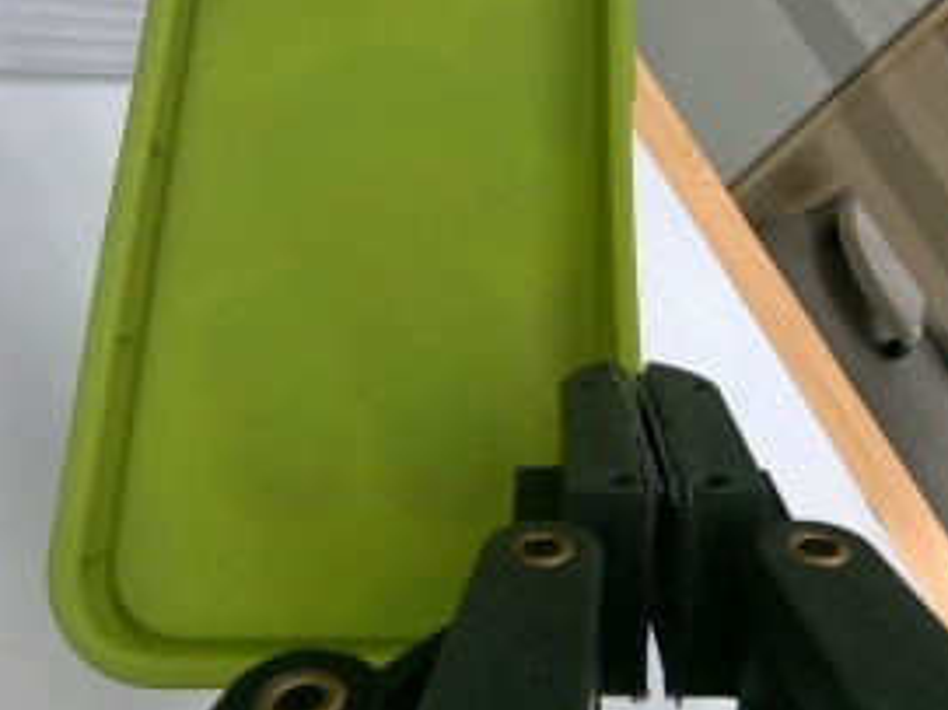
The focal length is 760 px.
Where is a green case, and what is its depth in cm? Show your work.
Location: (369, 264)
Edges: (92, 323), (634, 323)
Apparent size = 634 - 92 = 542 px
Real size: about 7.0 cm
Depth = focal length * real size / apparent size = 760 * 7.0 / 542 = 9.8 cm
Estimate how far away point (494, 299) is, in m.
0.107
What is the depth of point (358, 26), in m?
0.118
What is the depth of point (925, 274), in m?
1.366
